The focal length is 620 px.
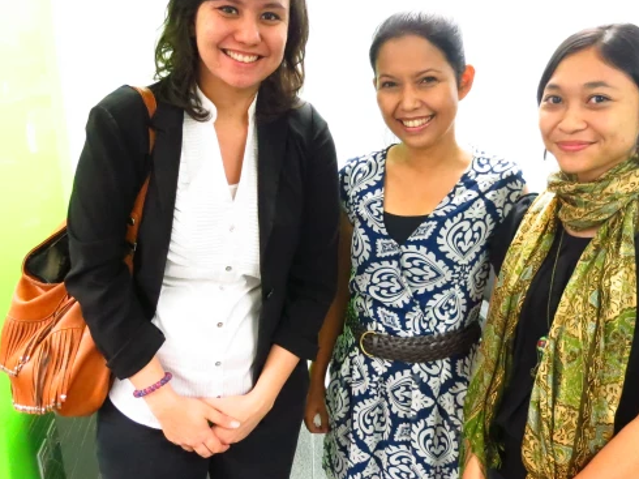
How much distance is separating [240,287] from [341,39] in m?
1.18

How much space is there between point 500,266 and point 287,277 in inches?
15.2

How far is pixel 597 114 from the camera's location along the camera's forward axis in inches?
34.2

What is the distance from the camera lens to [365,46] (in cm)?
197

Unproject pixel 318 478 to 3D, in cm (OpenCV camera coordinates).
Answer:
(0, 80, 208)

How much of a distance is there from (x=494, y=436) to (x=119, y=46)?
1.36 m

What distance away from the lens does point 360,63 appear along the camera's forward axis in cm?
200

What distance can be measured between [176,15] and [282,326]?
0.53m

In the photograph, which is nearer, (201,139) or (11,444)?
(201,139)

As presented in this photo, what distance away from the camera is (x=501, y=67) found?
217 cm

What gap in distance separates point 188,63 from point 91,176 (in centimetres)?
22

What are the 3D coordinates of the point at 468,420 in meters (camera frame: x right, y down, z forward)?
(0.26, 0.32, 1.07)

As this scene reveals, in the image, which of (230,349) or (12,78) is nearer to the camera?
(230,349)

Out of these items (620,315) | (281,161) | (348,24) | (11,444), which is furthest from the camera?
(348,24)

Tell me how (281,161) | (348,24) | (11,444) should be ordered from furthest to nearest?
1. (348,24)
2. (11,444)
3. (281,161)

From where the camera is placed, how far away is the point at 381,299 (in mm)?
1142

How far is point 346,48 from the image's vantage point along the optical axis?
197 cm

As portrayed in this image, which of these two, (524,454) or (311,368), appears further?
(311,368)

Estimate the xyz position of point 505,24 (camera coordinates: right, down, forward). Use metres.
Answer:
(0.63, -0.73, 2.10)

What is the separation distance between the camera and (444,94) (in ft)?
3.51

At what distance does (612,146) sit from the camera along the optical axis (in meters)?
0.88

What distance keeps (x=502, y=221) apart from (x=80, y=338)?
75cm

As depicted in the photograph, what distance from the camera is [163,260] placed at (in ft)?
3.19
